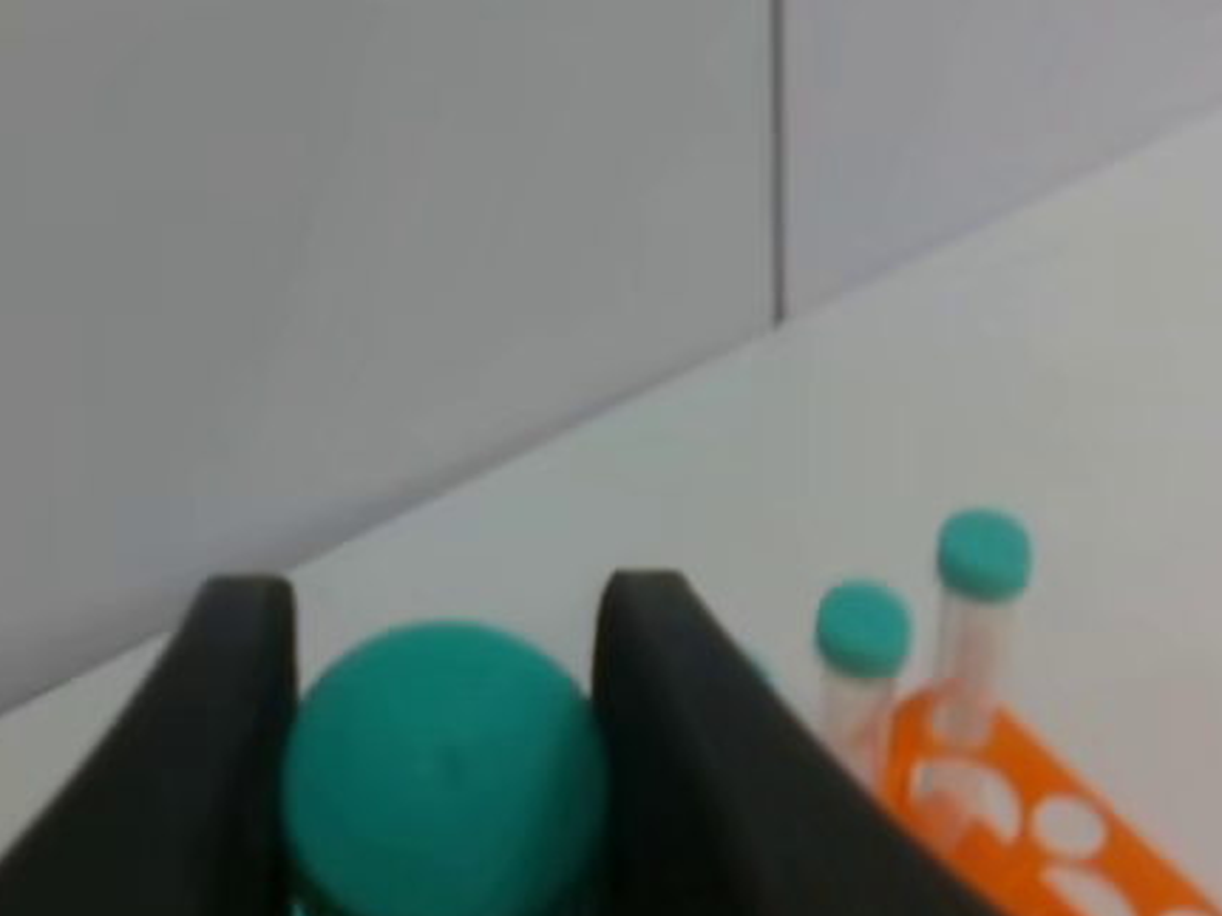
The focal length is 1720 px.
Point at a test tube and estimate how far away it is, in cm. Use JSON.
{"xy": [443, 795], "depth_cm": 10.0}
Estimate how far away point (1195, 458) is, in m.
0.54
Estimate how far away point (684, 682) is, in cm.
9.6
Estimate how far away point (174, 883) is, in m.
0.08
